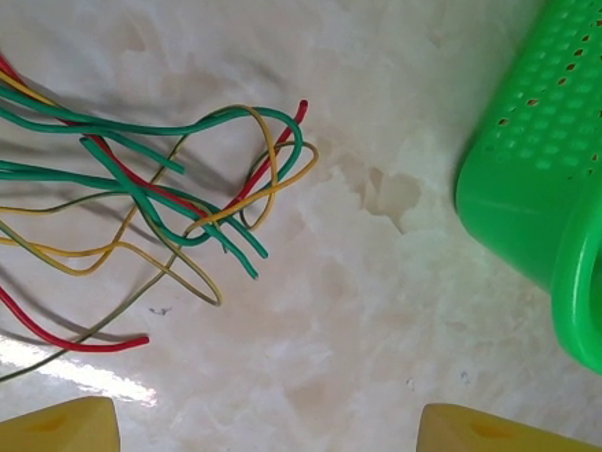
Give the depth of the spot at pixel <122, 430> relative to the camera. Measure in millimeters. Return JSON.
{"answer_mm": 233}
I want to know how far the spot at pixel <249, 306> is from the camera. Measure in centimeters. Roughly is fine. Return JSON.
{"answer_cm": 25}
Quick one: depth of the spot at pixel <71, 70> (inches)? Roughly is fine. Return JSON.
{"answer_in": 7}
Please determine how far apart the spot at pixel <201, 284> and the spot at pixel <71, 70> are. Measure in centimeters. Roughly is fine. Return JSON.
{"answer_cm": 10}
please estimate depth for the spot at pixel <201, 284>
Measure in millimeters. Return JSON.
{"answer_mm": 232}
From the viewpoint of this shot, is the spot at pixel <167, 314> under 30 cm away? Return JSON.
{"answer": true}
